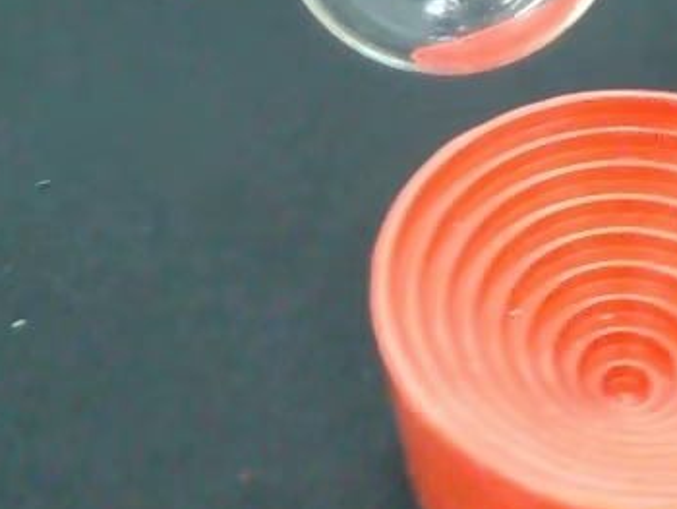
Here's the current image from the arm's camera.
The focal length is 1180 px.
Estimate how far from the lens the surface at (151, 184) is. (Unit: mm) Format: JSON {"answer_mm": 317}
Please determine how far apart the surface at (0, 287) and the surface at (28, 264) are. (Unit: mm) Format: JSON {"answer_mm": 9}
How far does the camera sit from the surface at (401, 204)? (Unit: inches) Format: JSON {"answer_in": 9.3}
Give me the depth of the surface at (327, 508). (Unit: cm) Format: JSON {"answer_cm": 25.3}
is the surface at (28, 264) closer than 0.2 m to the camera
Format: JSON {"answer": false}
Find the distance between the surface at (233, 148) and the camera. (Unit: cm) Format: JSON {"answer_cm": 32.2}
